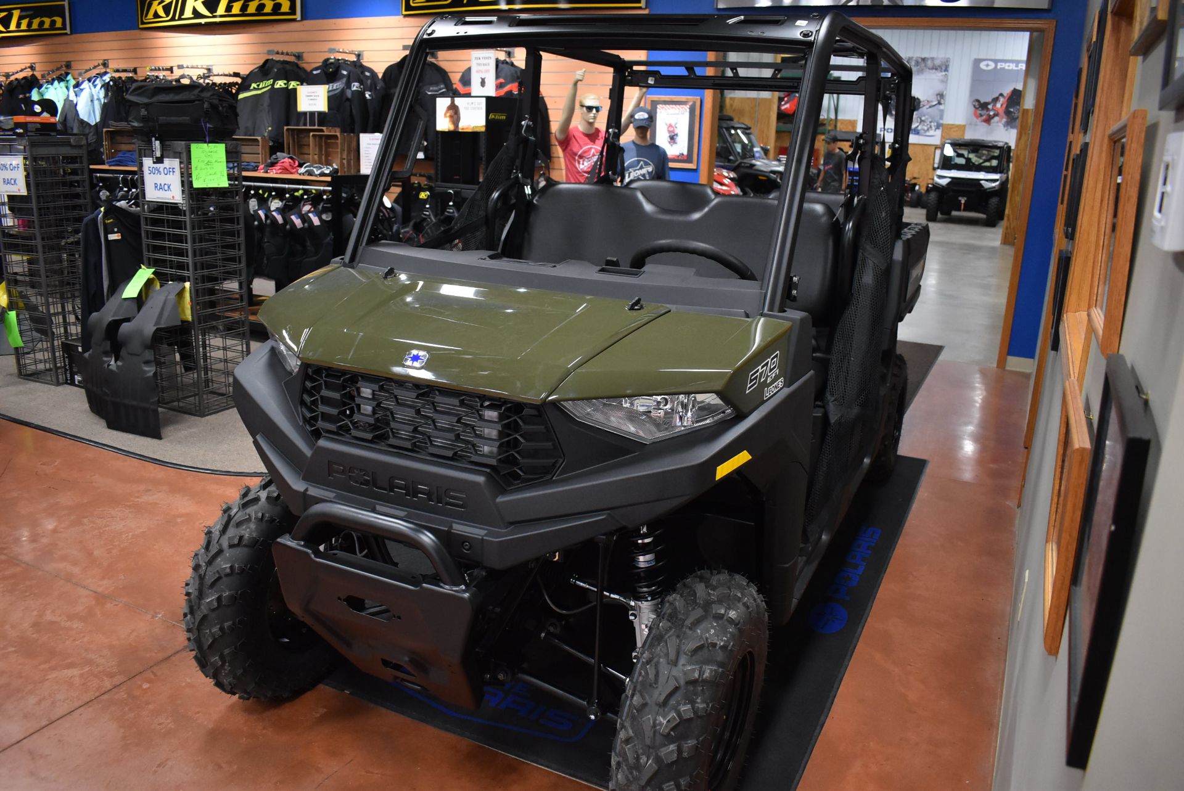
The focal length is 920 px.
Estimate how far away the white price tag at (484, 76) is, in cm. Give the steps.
Opposite edges: (483, 50), (482, 96)
Actual size ≈ 30.7 cm
Size in the image = √((483 - 482)² + (96 - 50)²) = 46 px
Depth = focal length · actual size / size in the image = 920 · 30.7 / 46 = 614.0 cm
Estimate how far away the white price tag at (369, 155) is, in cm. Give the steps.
Opposite edges: (367, 132), (367, 174)
Actual size ≈ 34.0 cm
Size in the image = 174 - 132 = 42 px
Depth = focal length · actual size / size in the image = 920 · 34.0 / 42 = 744.8 cm
